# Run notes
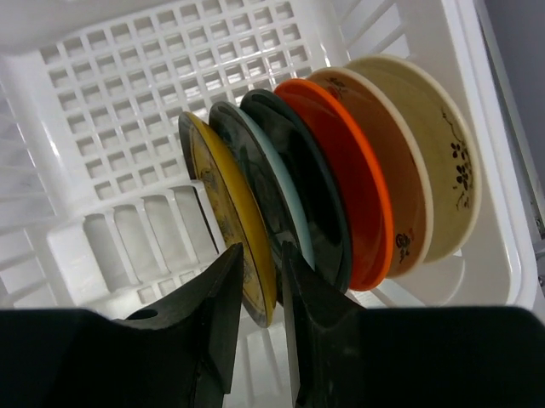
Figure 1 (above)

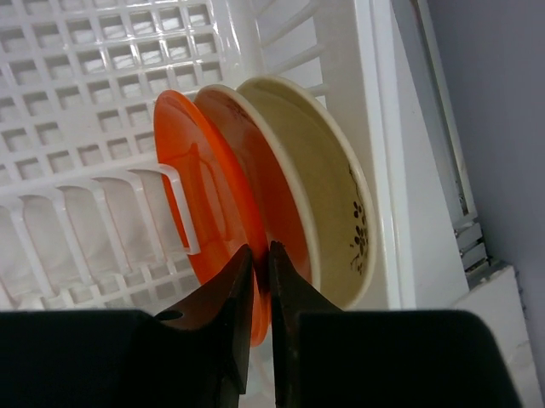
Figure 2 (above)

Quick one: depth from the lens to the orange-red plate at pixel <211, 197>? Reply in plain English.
Close to 0.214 m.
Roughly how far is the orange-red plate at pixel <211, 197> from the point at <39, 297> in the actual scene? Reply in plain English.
approx 0.157 m
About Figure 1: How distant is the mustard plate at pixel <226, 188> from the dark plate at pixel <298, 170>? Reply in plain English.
Approximately 0.038 m.
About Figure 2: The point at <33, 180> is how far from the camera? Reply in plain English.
Around 0.231 m.
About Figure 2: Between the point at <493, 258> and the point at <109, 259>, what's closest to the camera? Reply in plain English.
The point at <109, 259>, I think.
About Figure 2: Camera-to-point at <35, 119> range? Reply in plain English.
Somewhere near 0.224 m.
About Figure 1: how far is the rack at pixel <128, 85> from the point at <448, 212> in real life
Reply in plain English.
About 0.261 m apart.
